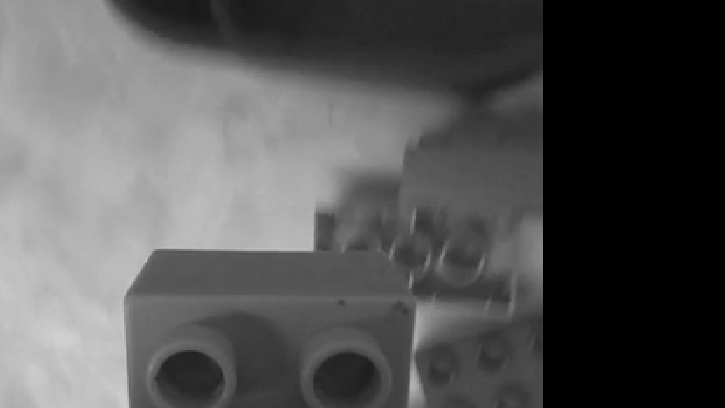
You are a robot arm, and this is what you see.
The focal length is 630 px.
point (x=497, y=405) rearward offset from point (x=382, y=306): 12 cm
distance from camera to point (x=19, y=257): 28 cm
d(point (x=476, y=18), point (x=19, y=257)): 21 cm
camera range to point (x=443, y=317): 21 cm
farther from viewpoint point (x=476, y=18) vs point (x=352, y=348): point (x=476, y=18)
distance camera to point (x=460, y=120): 22 cm
